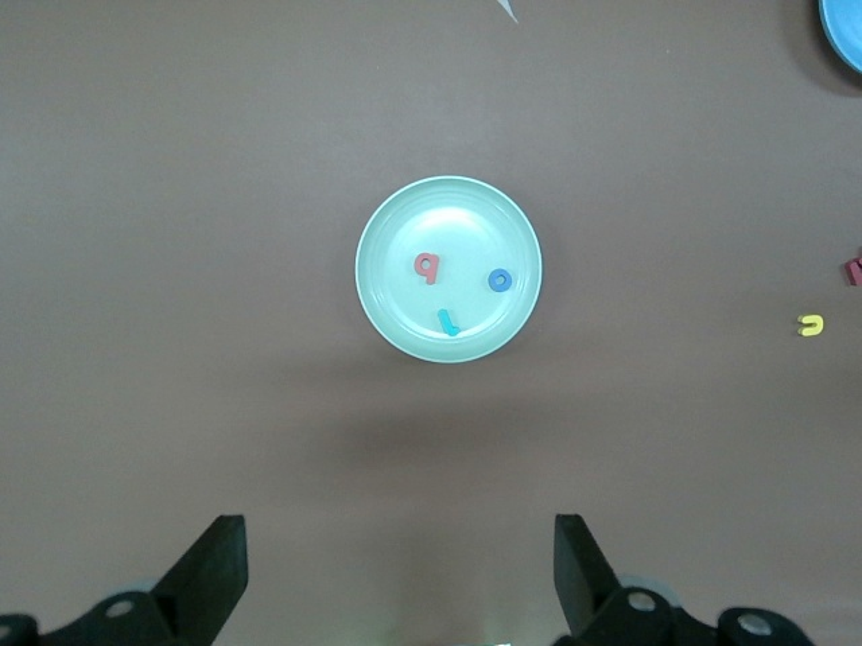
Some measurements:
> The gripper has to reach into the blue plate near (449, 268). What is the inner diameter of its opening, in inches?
7.3 inches
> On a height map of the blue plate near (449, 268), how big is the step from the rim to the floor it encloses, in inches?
0.8 inches
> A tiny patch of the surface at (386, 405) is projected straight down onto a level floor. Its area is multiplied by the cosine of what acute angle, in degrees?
0 degrees
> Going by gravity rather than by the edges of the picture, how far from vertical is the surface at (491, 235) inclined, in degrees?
86 degrees
